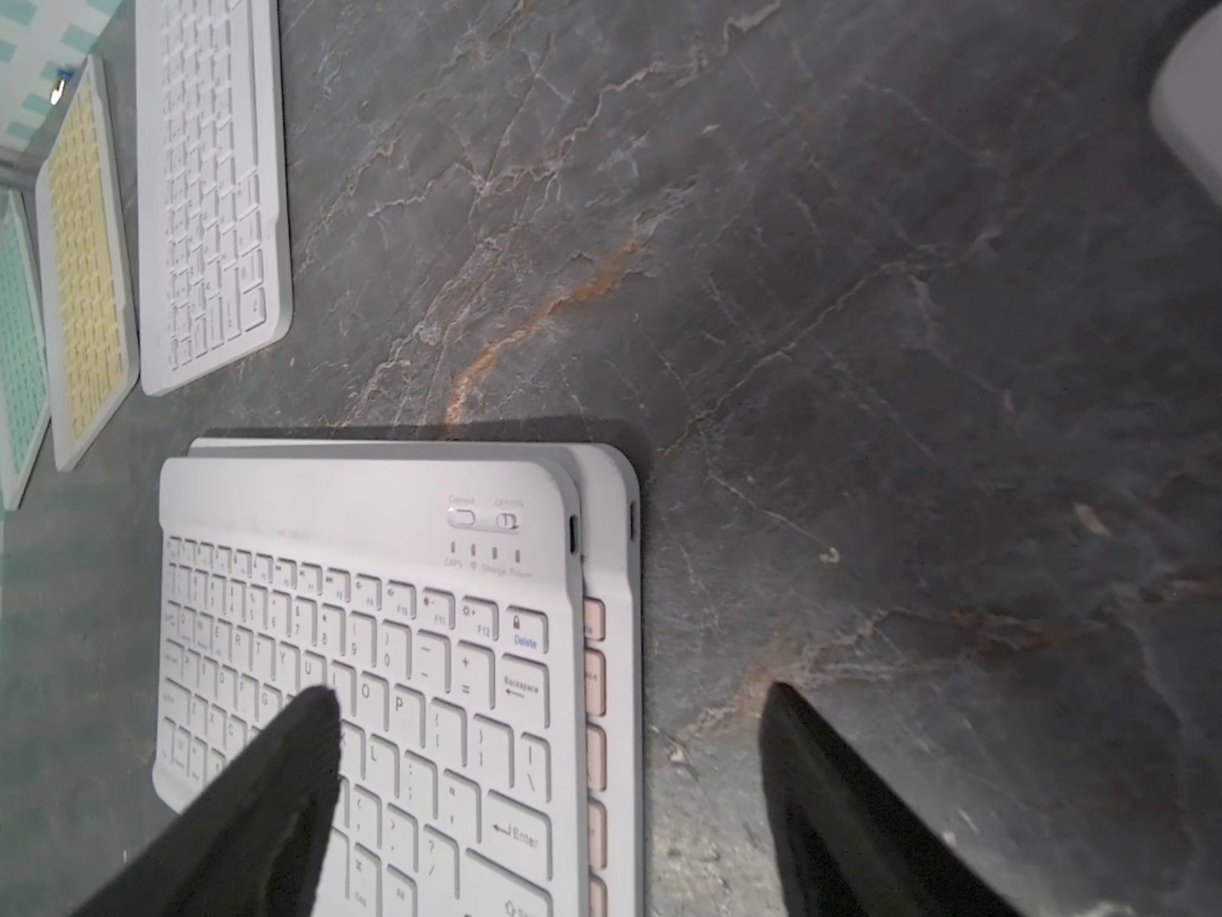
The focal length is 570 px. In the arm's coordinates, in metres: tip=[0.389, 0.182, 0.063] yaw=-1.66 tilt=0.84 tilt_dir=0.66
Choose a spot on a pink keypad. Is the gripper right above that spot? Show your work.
Pink keypad: pixel (616, 663)
Where the gripper would land: (687, 654)
Error right in the picture ≈ -0.018 m
Error up in the picture ≈ -0.005 m
Picture right, in the arm's axes = (cos(yaw), sin(yaw)) = (cos(-1.66), sin(-1.66)) = (-0.089, -0.996)
Picture up, in the arm's axes = (-sin(yaw), cos(yaw)) = (0.996, -0.089)
Move = error right · picture right + error up · picture up = -0.018 · (-0.089, -0.996) + (-0.005) · (0.996, -0.089) = (-0.003, 0.018) m
Goal = tip + move = (0.389, 0.182) + (-0.003, 0.018) = (0.386, 0.200) m
Distance to move = √((-0.003)² + 0.018²) = 0.018 m
Lined up (within 0.02 m)? 0.018 < 0.02, so yes
